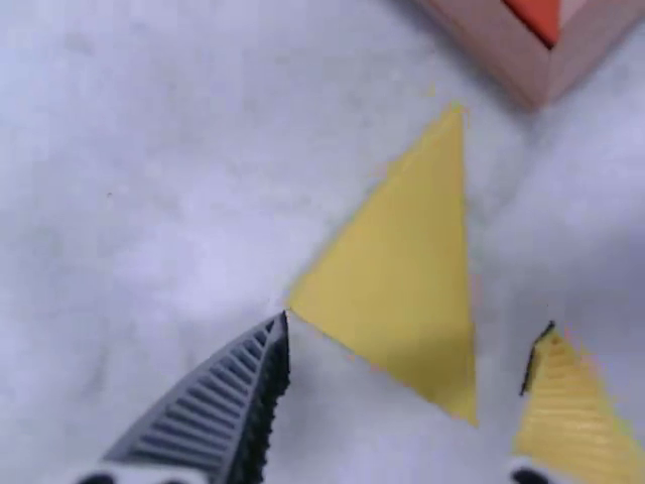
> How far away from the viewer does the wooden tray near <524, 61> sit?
Approximately 4.2 inches.
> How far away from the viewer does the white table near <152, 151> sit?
Approximately 4.7 inches.
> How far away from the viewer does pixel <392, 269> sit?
Approximately 4.8 inches.
